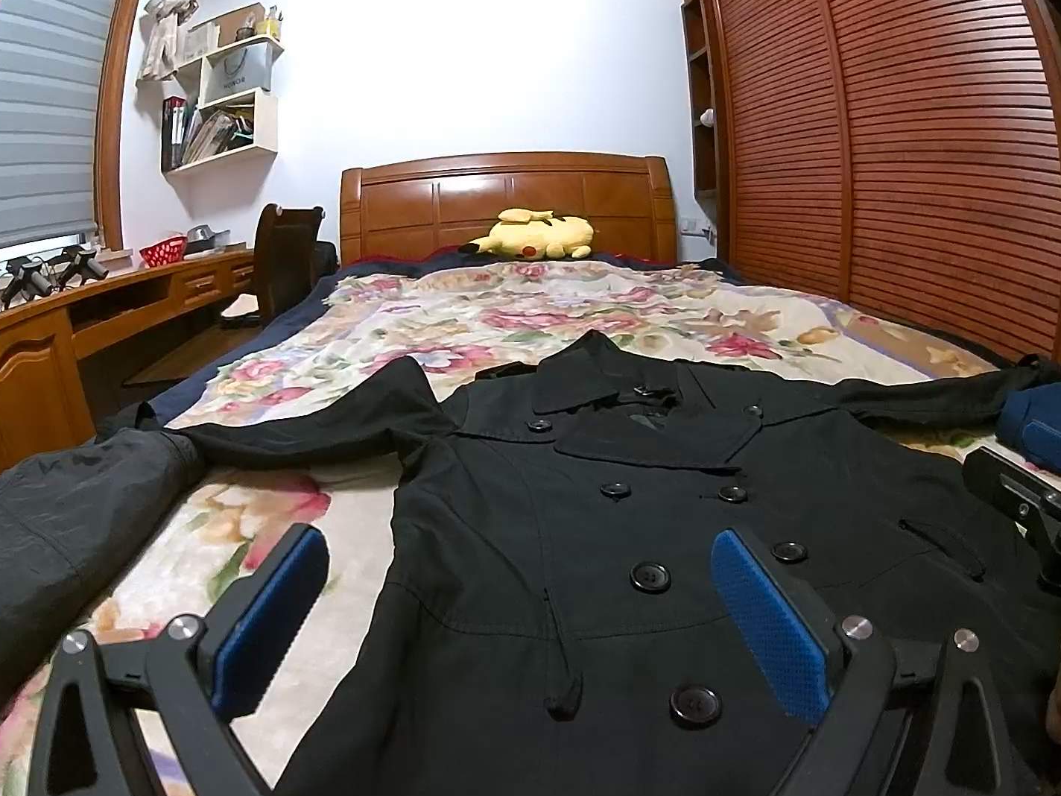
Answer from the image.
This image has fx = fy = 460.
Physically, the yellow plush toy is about 39 cm in length.
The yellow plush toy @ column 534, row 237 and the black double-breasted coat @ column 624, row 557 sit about 152 cm from each other.
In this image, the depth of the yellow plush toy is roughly 162 cm.
